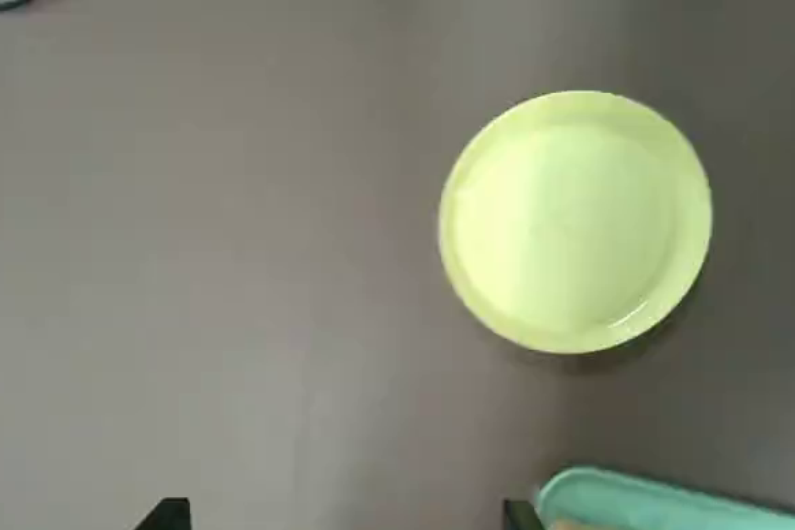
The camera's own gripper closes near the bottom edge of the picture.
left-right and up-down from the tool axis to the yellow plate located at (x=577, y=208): 15.0 centimetres to the right / 11.4 centimetres up
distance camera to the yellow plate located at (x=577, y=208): 38.8 centimetres
